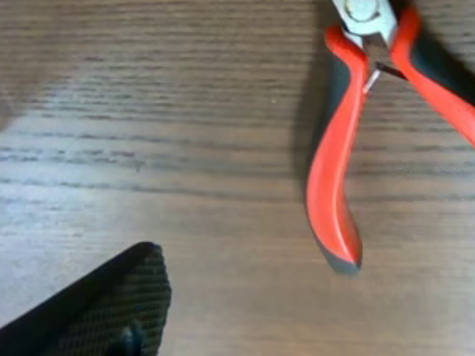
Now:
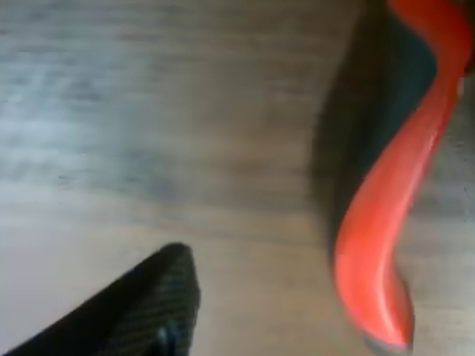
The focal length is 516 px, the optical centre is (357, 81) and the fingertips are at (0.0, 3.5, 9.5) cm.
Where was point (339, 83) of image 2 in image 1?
[306, 91]
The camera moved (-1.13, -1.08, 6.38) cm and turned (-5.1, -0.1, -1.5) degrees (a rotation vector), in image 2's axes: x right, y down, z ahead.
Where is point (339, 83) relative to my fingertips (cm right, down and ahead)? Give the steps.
Same point in image 1: (306, 91)
Lens distortion: small
Corrected for the turn = (306, 91) rotated by (5.1, 0.1, 1.5) degrees = (307, 44)
Parallax in y = 44 - 83 = -39 px
Pixels from centre = 44 - 81 = -37 px
Depth = (focal length × move down - pixels from centre × move ahead) / parallax = (516 × (-1.08) - (-37) × 6.38) / (-39) = (-557.28 - (-236.06)) / (-39) = -321.22 / (-39) = 8.2 cm
Right of the camera = (x - centre x) × depth / focal length = (339 - 357) × 8.2 / 516 = -0.3 cm
Down from the camera = (y - centre y) × depth / focal length = (83 - 81) × 8.2 / 516 = 0.0 cm
Offset = (right, down, depth) - fingertips = (-0.3, 0.0, 8.2) - (0.0, 3.5, 9.5) = (-0.3, -3.5, -1.3) cm
Between the fingers? no
